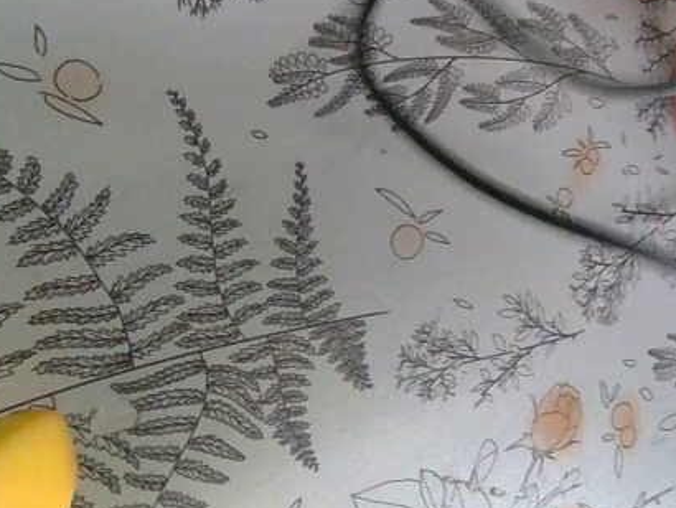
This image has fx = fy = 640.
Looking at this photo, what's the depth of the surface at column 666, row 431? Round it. The depth is 0.19 metres.
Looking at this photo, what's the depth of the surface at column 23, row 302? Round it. The depth is 0.11 metres.
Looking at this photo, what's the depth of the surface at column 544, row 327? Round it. The depth is 0.16 metres.
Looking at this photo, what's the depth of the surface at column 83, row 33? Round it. The depth is 0.11 metres.
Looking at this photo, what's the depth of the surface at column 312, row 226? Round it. The depth is 0.13 metres.
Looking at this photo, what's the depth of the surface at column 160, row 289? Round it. The depth is 0.12 metres.
